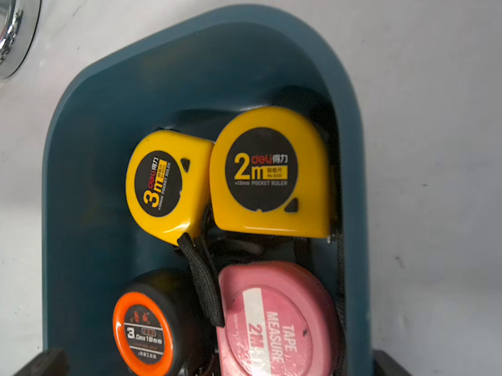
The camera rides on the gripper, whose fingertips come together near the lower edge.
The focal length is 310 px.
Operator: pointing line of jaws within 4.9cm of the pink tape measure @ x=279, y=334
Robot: Yes.
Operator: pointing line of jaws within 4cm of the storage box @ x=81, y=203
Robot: No.
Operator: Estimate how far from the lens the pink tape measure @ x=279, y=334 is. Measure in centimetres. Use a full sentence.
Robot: The distance from the camera to the pink tape measure @ x=279, y=334 comes out to 12.8cm.
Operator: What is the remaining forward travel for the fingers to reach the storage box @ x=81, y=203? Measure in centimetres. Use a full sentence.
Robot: Only counting the approach direction, the storage box @ x=81, y=203 is forward of the fingertip plane by 9.7cm.
